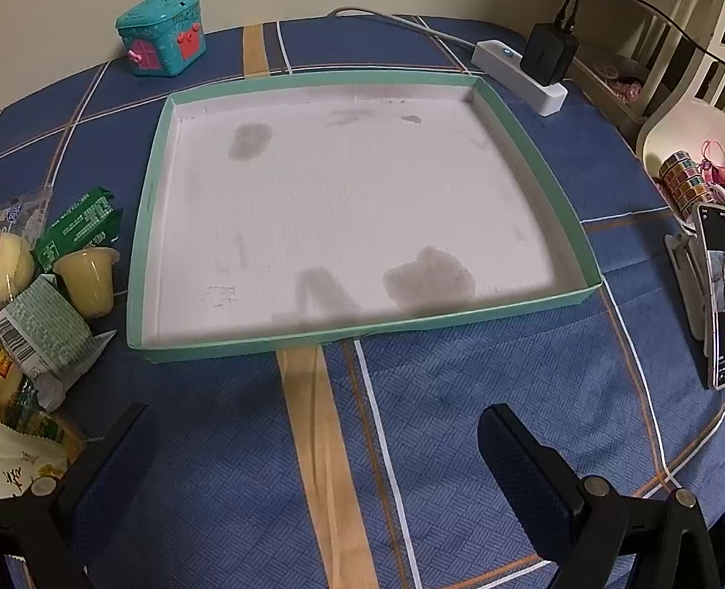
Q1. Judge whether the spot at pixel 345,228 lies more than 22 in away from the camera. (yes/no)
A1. no

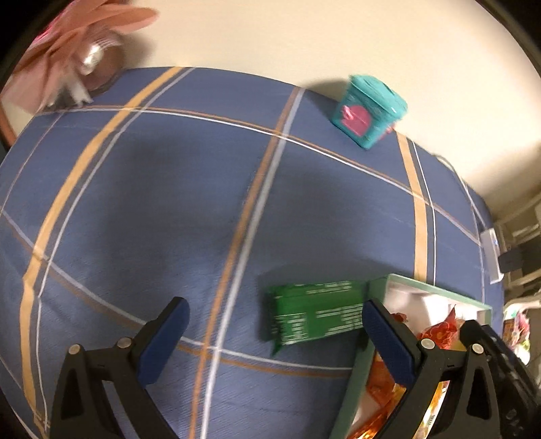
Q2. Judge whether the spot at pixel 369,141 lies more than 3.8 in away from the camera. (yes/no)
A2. yes

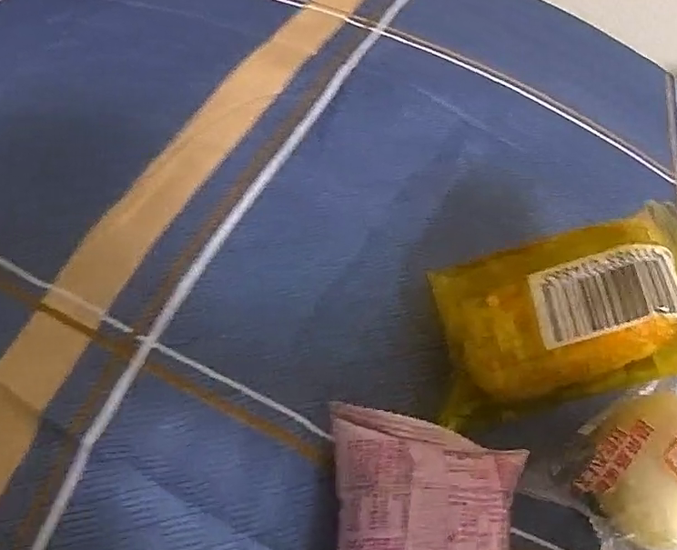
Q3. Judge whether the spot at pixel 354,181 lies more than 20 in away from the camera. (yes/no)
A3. no

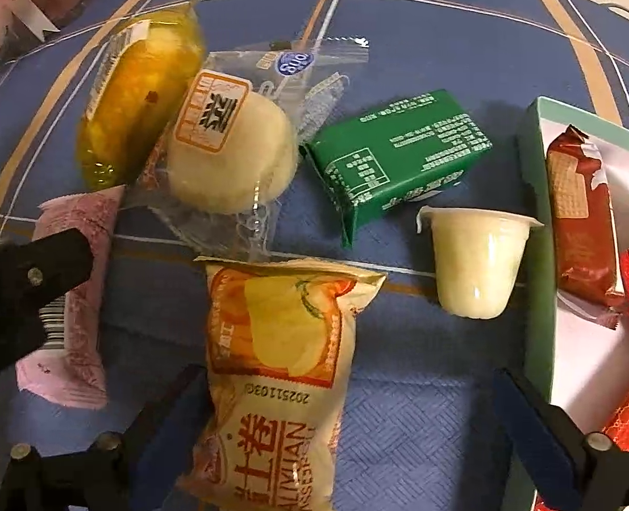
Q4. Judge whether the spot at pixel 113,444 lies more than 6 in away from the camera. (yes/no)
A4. no

